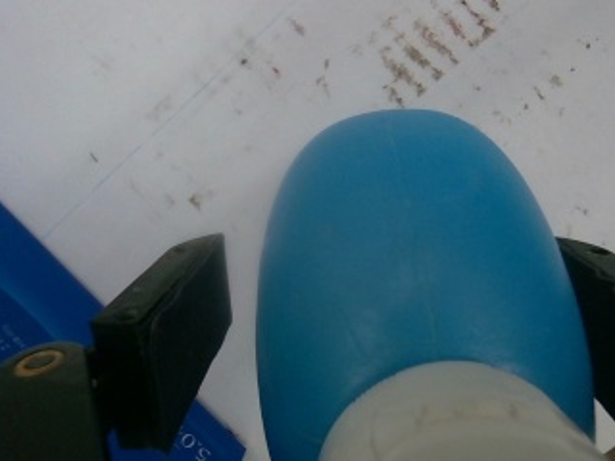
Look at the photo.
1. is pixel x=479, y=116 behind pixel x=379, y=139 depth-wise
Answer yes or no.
yes
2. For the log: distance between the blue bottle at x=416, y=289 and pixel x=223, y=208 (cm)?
17
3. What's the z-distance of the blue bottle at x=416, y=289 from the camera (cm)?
7
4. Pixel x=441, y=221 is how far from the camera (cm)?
7
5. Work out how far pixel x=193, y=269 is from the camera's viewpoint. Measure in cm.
9
